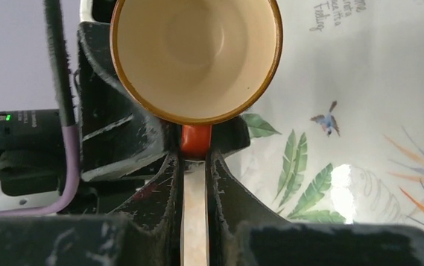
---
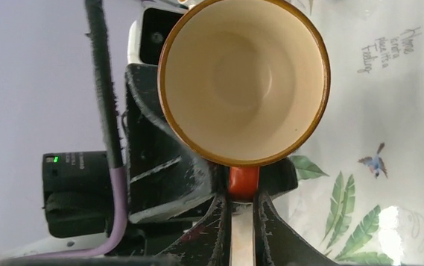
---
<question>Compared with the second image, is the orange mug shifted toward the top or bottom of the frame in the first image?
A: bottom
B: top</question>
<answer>B</answer>
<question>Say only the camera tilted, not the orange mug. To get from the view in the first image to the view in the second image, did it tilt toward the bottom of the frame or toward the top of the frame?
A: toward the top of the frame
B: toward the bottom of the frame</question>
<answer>A</answer>
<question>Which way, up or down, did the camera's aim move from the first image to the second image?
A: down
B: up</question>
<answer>B</answer>
